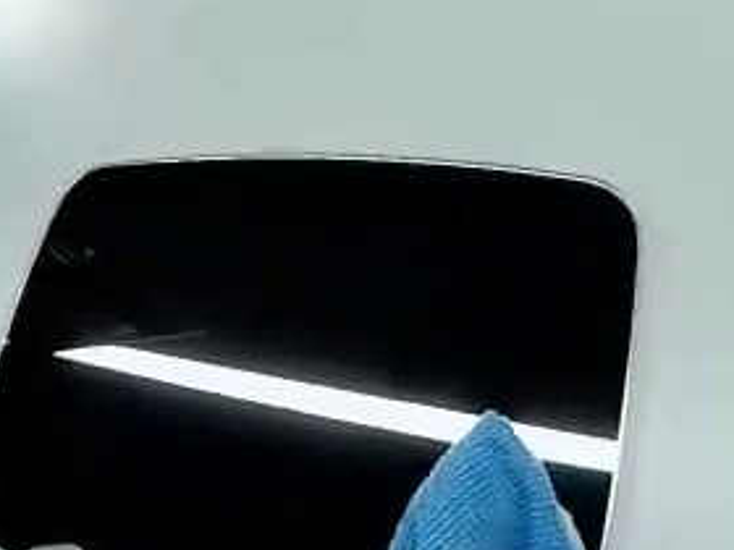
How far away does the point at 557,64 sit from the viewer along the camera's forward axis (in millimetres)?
191

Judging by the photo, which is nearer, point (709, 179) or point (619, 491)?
point (619, 491)

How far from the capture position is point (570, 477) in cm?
12.0

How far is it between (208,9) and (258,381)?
0.729 ft

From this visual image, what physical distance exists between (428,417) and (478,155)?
88 mm

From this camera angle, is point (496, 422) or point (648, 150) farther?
point (648, 150)

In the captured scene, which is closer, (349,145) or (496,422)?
(496,422)

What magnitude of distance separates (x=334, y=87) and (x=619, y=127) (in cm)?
10.6

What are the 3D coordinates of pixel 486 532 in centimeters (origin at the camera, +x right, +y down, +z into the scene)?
(2.3, 5.0, 9.7)

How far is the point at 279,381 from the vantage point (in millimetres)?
152

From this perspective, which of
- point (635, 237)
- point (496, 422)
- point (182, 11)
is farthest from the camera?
point (182, 11)

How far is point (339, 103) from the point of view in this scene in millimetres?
203

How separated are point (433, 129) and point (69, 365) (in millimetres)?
151

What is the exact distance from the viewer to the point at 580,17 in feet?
0.67

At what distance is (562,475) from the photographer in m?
0.12

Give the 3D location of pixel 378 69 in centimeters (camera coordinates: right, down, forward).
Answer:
(0.3, -8.2, 20.8)

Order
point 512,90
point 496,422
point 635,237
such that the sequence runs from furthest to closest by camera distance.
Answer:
point 512,90 → point 635,237 → point 496,422

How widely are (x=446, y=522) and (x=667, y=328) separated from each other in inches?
3.32

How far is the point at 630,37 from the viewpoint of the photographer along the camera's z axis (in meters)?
0.19

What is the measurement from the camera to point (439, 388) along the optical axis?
139mm

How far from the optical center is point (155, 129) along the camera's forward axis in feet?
0.74

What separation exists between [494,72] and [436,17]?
46 mm

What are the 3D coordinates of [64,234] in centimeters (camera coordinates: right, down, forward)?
(-12.7, -2.3, 20.8)
